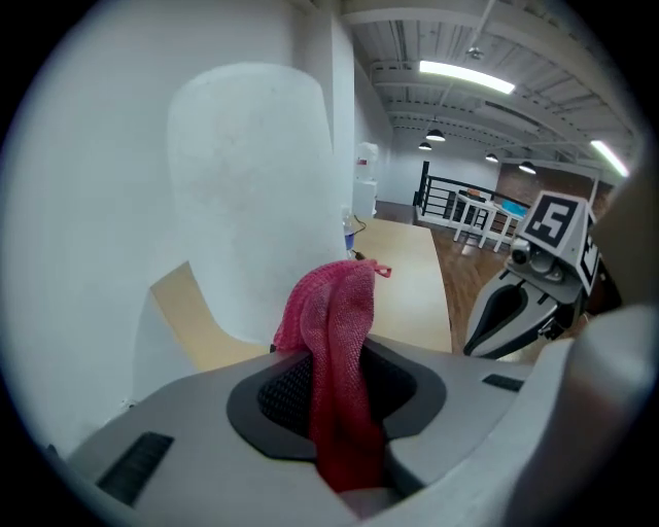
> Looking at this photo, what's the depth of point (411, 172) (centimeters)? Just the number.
425.8
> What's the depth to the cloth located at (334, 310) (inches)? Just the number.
3.9
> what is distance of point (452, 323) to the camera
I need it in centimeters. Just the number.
107.3
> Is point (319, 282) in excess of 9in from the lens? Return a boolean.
false
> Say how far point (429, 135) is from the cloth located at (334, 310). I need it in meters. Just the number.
5.032
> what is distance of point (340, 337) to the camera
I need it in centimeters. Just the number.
9.1
